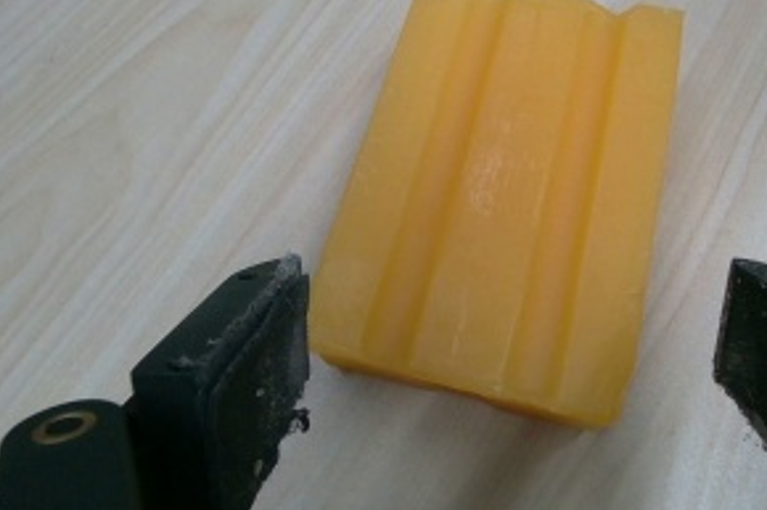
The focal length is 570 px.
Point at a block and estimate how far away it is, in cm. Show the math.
Location: (503, 188)
Opposite edges: (353, 168), (655, 223)
Apparent span = √((655 - 353)² + (223 - 168)²) = 307 px
True span ≈ 6.9 cm
Distance from the camera = focal length × true span / apparent span = 570 × 6.9 / 307 = 12.8 cm
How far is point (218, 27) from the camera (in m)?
0.19
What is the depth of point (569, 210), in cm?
12.8
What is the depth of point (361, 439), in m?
0.14
